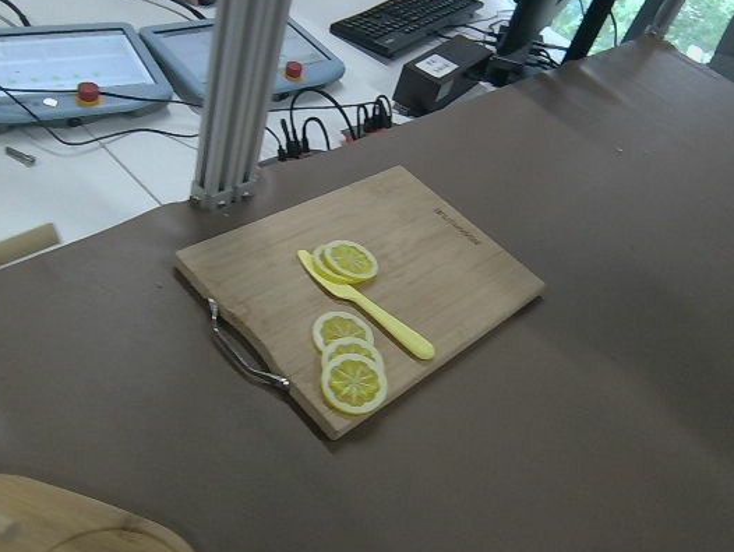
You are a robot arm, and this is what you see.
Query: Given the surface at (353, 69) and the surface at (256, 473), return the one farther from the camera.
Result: I think the surface at (353, 69).
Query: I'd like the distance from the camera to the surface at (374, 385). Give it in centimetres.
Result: The surface at (374, 385) sits about 55.5 centimeters away.
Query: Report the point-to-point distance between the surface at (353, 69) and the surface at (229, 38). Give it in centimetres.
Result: My estimate is 68.7 centimeters.
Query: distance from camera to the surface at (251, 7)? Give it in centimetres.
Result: Estimated at 54.6 centimeters.
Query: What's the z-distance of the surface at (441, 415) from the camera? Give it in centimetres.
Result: Estimated at 58.5 centimeters.
